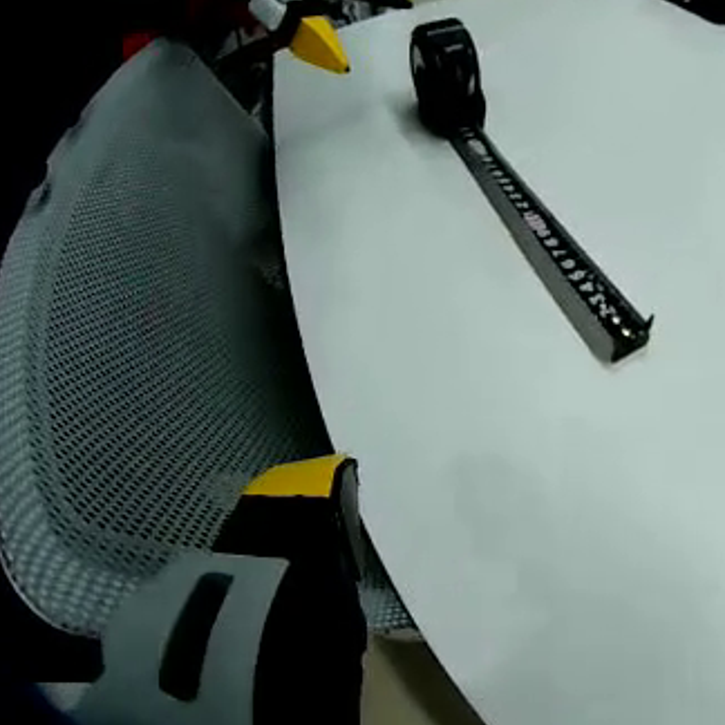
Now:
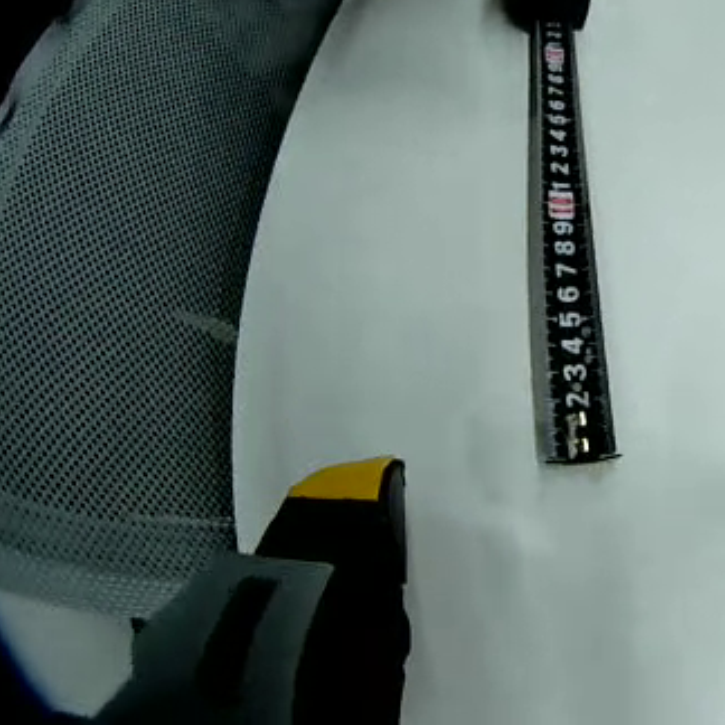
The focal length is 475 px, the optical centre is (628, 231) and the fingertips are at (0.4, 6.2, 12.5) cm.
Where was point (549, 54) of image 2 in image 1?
[473, 147]
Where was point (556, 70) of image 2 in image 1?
[484, 154]
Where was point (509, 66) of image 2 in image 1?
[442, 164]
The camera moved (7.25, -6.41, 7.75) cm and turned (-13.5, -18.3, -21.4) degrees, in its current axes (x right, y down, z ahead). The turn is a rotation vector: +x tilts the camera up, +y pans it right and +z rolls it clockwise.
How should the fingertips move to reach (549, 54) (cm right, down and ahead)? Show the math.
Match in image 1: (473, 147)
Lens distortion: small
With the camera's turn undone = (473, 147) rotated by (13.5, 18.3, 21.4) degrees = (685, 6)
Parallax in x = 685 - 549 = 136 px
Pixels from centre = 685 - 628 = 57 px
Depth = (focal length × move right - pixels from centre × move ahead) / parallax = (475 × 7.25 - 57 × 7.75) / 136 = (3443.75 - 441.75) / 136 = 3002 / 136 = 22.1 cm
Right of the camera ≈ -3.9 cm
Down from the camera ≈ -8.7 cm
Offset = (right, down, depth) - fingertips = (-3.9, -8.7, 22.1) - (0.4, 6.2, 12.5) = (-4.3, -14.9, 9.6) cm
Between the fingers? no
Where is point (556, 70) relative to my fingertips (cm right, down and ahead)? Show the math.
Match in image 1: (484, 154)
Lens distortion: small
With the camera's turn undone = (484, 154) rotated by (13.5, 18.3, 21.4) degrees = (693, 17)
Parallax in x = 693 - 556 = 137 px
Pixels from centre = 693 - 628 = 65 px
Depth = (focal length × move right - pixels from centre × move ahead) / parallax = (475 × 7.25 - 65 × 7.75) / 137 = (3443.75 - 503.75) / 137 = 2940 / 137 = 21.5 cm
Right of the camera ≈ -3.4 cm
Down from the camera ≈ -7.6 cm
Offset = (right, down, depth) - fingertips = (-3.4, -7.6, 21.5) - (0.4, 6.2, 12.5) = (-3.8, -13.8, 9.0) cm
Between the fingers? no
